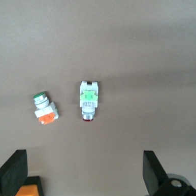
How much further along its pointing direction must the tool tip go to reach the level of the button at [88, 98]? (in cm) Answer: 23.9
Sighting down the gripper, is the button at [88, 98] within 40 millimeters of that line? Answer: Yes
